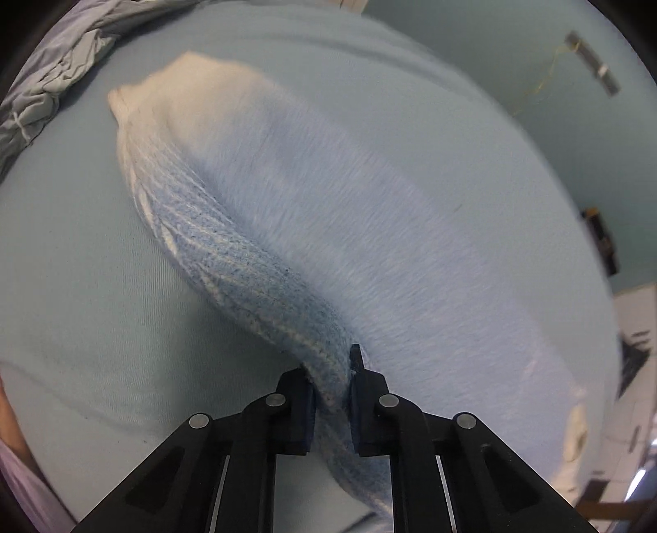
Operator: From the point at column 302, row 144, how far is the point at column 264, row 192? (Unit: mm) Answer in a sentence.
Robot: That's roughly 59 mm.
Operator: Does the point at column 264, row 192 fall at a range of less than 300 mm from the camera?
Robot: Yep.
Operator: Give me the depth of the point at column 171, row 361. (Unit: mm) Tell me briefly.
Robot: Somewhere near 128 mm.
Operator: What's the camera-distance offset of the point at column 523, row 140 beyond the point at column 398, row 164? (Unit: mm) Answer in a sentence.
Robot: The point at column 523, row 140 sits 129 mm further back.
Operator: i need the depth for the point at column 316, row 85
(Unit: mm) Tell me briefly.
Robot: 208 mm from the camera.
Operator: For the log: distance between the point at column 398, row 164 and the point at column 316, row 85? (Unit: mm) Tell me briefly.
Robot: approx 127 mm
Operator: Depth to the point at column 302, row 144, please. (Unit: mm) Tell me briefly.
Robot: About 185 mm.
